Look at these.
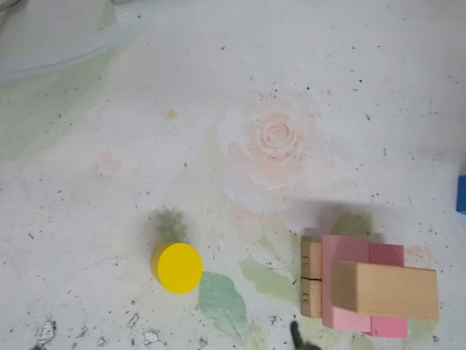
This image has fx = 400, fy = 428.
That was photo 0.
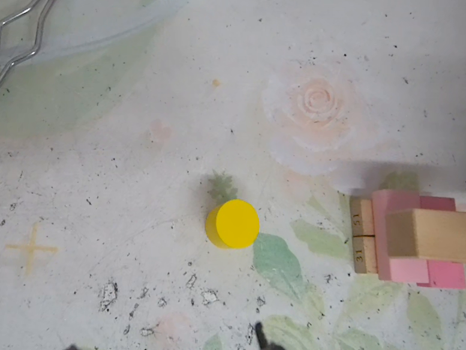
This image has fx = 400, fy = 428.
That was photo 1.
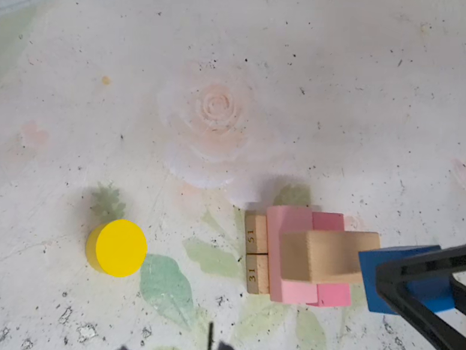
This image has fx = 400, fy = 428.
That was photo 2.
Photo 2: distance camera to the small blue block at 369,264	219 mm
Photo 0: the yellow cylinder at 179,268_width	34 mm
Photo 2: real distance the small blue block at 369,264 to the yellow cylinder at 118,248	138 mm
